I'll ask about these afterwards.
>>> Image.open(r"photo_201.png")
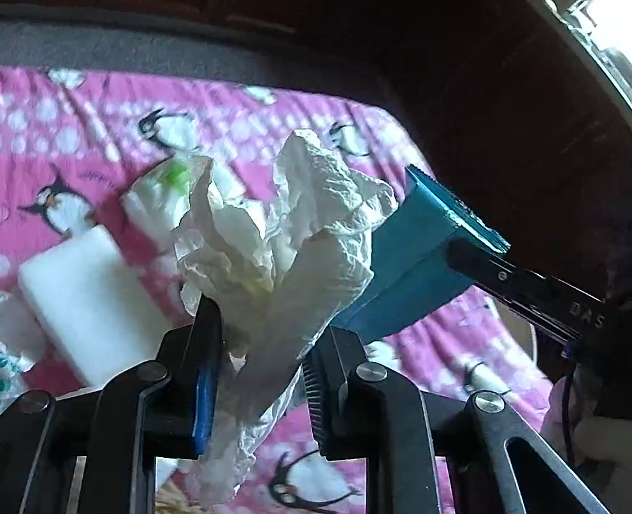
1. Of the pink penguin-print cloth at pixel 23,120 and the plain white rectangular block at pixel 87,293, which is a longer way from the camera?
The pink penguin-print cloth.
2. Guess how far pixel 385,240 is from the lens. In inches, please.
~9.0 in.
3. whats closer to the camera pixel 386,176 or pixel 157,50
Pixel 386,176.
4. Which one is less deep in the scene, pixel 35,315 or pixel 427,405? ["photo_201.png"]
Pixel 427,405.
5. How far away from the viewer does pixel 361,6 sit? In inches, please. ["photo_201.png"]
~48.8 in.
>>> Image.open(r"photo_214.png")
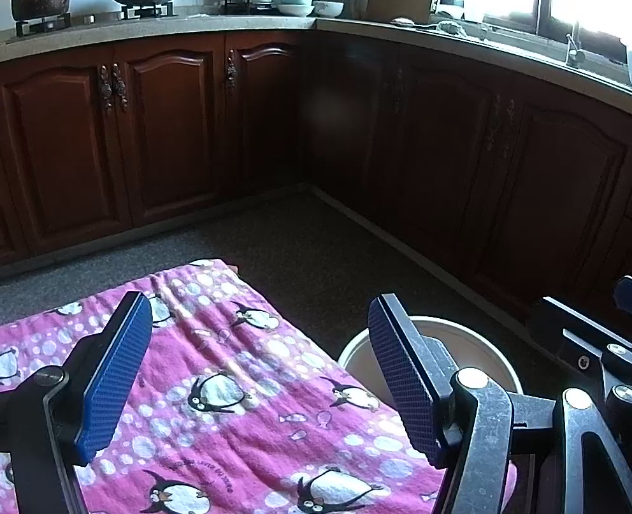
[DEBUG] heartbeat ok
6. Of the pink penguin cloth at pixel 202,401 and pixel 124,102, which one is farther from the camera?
Pixel 124,102.
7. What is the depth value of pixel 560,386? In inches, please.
~38.6 in.
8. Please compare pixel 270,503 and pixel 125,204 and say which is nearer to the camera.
Pixel 270,503.
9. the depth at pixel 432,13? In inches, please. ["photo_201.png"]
~51.2 in.
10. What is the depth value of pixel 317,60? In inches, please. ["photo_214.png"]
~55.7 in.
